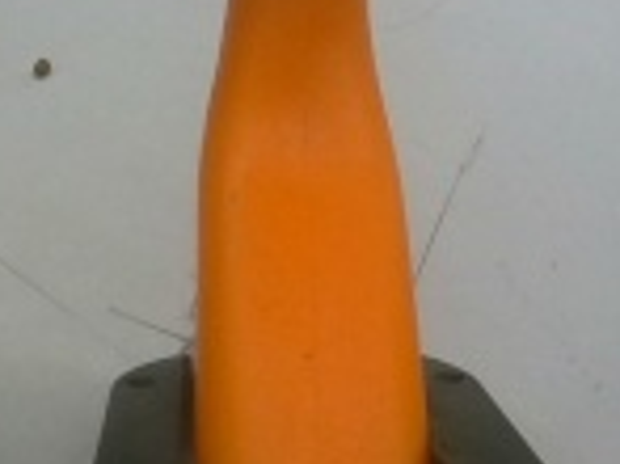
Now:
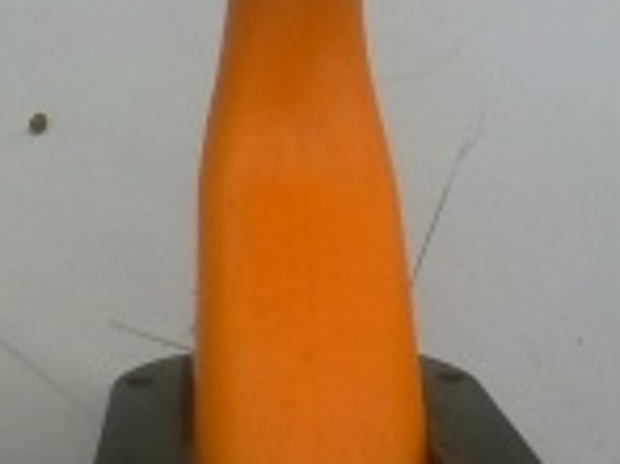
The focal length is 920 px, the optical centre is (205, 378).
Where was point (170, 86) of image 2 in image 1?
[168, 35]
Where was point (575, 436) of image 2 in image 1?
[548, 351]
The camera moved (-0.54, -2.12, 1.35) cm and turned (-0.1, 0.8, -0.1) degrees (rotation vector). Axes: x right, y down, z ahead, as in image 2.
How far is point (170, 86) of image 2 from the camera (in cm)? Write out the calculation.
In image 1: (168, 35)
Lens distortion: small
With the camera's turn undone = (168, 35) rotated by (0.1, -0.8, 0.1) degrees = (156, 33)
Disparity in y = 33 - 86 = -53 px
Pixels from centre = 33 - 378 = -345 px
Depth = (focal length * move down - pixels from centre * move ahead) / disparity = (920 * (-2.12) - (-345) * 1.35) / (-53) = (-1950.4 - (-465.75)) / (-53) = -1484.65 / (-53) = 28.0 cm
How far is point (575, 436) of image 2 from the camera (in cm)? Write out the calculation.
In image 1: (548, 351)
Lens distortion: small
With the camera's turn undone = (548, 351) rotated by (0.1, -0.8, 0.1) degrees = (534, 350)
Disparity in y = 350 - 436 = -86 px
Pixels from centre = 350 - 378 = -28 px
Depth = (focal length * move down - pixels from centre * move ahead) / disparity = (920 * (-2.12) - (-28) * 1.35) / (-86) = (-1950.4 - (-37.8)) / (-86) = -1912.6 / (-86) = 22.2 cm
